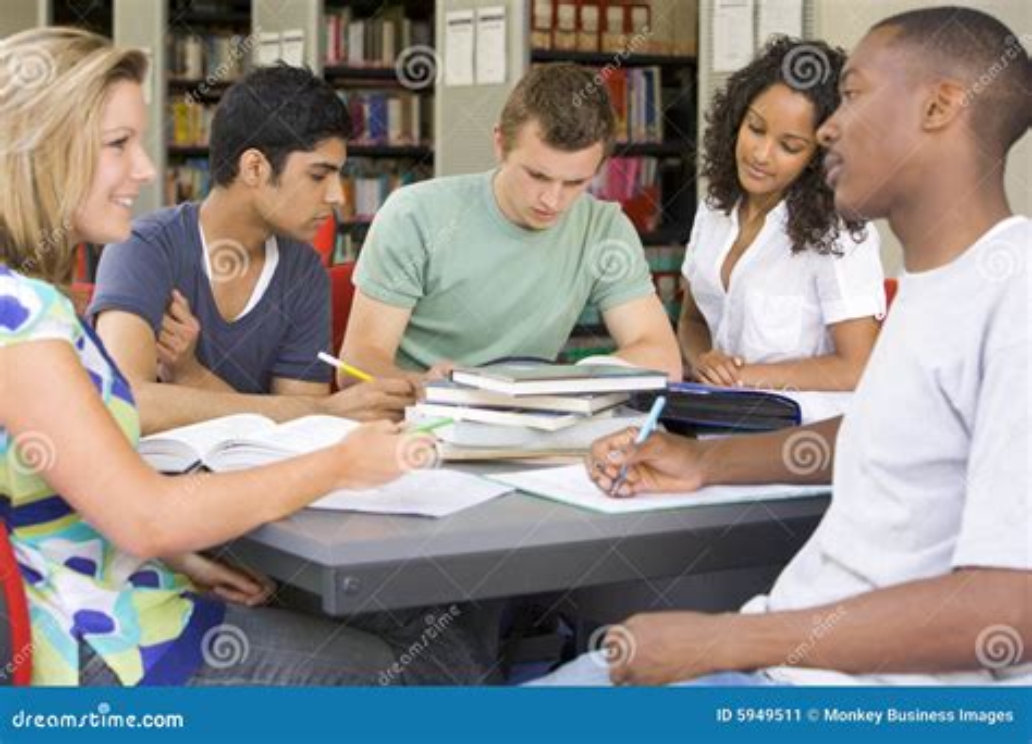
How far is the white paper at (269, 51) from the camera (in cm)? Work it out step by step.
Opposite edges: (267, 31), (267, 65)
True size ≈ 16.0 cm
Apparent size = 65 − 31 = 34 px
Focal length ≈ 1530 px
Distance = focal length × true size ÷ apparent size = 1530 × 16.0 ÷ 34 = 720.0 cm
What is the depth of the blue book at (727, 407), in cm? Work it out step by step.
Opposite edges: (631, 405), (800, 406)
True size ≈ 24.4 cm
Apparent size = √((800 − 631)² + (406 − 405)²) = 169 px
Distance = focal length × true size ÷ apparent size = 1530 × 24.4 ÷ 169 = 220.9 cm
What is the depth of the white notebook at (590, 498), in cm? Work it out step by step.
Opposite edges: (523, 470), (818, 496)
True size ≈ 34.2 cm
Apparent size = √((818 − 523)² + (496 − 470)²) = 296 px
Distance = focal length × true size ÷ apparent size = 1530 × 34.2 ÷ 296 = 176.8 cm
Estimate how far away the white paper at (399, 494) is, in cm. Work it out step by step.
Opposite edges: (334, 492), (508, 492)
True size ≈ 19.5 cm
Apparent size = 508 − 334 = 174 px
Distance = focal length × true size ÷ apparent size = 1530 × 19.5 ÷ 174 = 171.5 cm
